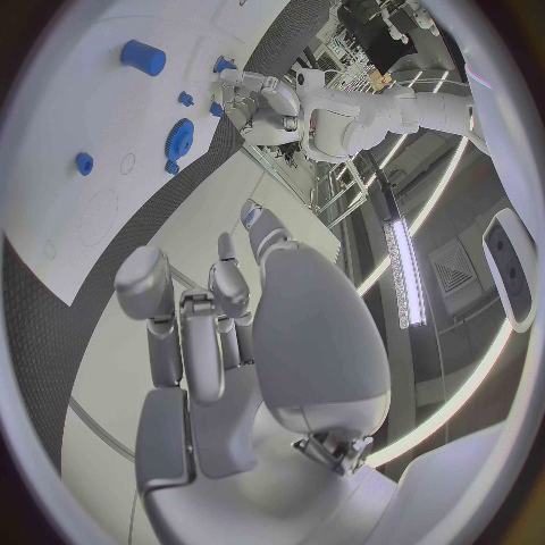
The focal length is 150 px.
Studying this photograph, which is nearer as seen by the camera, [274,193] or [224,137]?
[224,137]

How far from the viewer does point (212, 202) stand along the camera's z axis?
1.125m

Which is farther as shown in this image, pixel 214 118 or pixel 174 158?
pixel 214 118

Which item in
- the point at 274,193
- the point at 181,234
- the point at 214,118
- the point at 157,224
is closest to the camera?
the point at 214,118

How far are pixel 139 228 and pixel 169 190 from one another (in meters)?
0.106

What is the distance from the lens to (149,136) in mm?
135

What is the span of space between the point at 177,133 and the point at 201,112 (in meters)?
0.076

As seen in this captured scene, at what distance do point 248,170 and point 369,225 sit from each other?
8.534ft

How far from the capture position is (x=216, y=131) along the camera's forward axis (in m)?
0.329

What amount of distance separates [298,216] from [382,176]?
90.1cm

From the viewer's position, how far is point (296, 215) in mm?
1428

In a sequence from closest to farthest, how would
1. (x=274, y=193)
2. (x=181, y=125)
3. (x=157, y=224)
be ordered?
(x=181, y=125), (x=157, y=224), (x=274, y=193)

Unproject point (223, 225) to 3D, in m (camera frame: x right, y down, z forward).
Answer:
(-0.355, -0.305, 1.192)

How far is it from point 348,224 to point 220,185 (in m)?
2.829

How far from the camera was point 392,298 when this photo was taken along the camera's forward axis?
185.4cm

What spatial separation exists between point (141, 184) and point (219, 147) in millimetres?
340

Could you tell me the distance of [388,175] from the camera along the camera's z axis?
9.716ft

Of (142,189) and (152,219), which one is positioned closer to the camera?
(142,189)

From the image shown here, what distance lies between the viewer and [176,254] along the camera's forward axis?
978 mm

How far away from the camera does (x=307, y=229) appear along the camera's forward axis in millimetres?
1489

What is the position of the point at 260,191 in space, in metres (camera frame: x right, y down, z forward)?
(-0.060, -0.584, 1.312)

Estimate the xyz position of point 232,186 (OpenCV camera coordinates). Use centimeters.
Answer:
(-29.7, -58.4, 121.4)

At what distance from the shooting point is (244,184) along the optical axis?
50.30 inches
